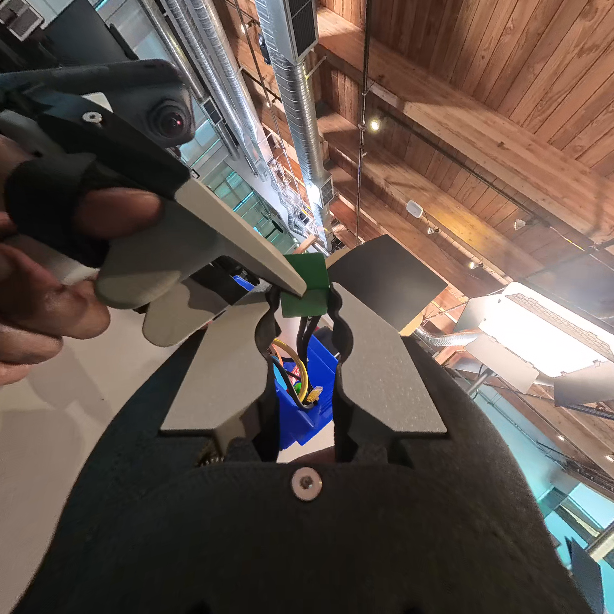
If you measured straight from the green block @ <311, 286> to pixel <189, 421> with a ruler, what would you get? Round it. It's about 8 cm.
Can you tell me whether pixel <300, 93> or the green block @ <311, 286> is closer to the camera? Going with the green block @ <311, 286>.
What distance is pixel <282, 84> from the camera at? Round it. Around 293 cm.
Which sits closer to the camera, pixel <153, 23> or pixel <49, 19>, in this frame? Pixel <49, 19> is the nearer one.
